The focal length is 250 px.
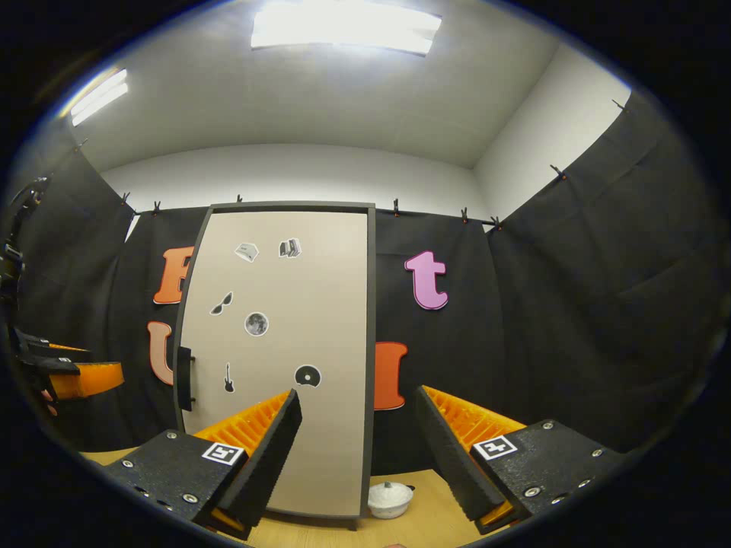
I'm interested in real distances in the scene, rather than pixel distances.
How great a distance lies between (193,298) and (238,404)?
25.9cm

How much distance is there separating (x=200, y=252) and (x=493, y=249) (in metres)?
1.295

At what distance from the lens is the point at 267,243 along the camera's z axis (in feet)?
1.579

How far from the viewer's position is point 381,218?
43.89 inches

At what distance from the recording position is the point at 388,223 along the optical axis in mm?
1110

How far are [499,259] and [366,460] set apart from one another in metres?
1.160

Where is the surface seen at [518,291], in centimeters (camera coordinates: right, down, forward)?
(69.6, 8.3, 95.6)

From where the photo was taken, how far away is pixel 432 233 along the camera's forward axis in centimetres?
113.2

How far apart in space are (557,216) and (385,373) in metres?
0.992

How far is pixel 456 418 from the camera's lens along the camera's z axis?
3.83 inches

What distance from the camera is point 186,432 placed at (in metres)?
0.295

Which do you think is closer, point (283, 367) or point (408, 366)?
point (283, 367)

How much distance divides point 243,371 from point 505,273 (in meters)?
1.160

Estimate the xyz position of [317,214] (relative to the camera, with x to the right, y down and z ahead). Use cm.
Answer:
(-10.7, -15.3, 52.5)

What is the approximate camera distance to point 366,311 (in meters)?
0.439

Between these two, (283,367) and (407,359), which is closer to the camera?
(283,367)

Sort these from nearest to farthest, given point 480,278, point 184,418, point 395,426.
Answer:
point 184,418 → point 395,426 → point 480,278

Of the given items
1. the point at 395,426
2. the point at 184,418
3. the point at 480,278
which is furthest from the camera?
the point at 480,278

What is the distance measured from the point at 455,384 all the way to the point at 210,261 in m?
0.944

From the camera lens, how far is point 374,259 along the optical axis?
1.588ft

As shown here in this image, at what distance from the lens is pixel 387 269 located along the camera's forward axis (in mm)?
1004

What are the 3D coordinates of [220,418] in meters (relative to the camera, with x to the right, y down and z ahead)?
(-0.272, 0.310, 0.325)
